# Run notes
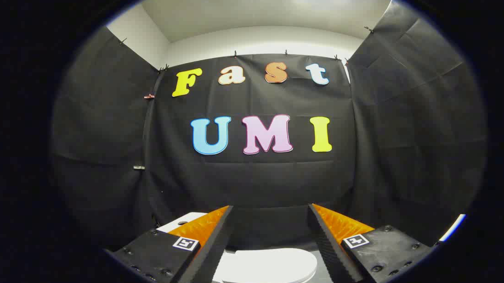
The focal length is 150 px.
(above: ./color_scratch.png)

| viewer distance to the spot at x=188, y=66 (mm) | 1504 |
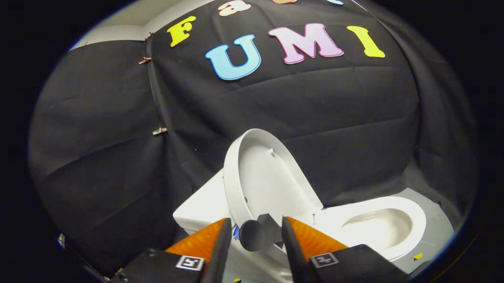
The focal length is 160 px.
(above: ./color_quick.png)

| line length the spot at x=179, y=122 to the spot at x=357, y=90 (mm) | 1168 |
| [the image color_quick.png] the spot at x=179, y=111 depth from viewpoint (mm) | 1021 |
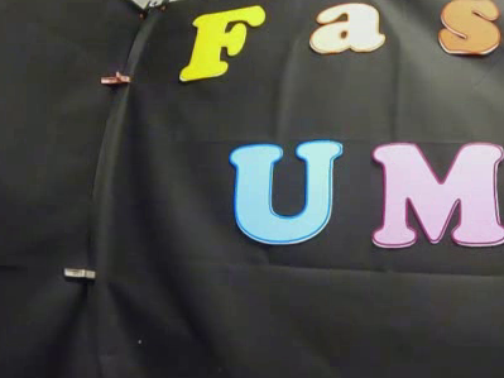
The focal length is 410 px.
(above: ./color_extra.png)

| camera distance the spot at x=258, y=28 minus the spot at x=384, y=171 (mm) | 460 |
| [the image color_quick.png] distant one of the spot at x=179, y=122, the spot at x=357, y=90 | spot at x=179, y=122 |
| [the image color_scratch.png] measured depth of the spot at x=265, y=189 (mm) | 1005 |
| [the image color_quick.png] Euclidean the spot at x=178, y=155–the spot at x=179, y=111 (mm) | 379 |
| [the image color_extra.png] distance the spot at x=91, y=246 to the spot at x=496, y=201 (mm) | 1311 |
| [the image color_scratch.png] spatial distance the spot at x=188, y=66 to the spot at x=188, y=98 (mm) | 608 |
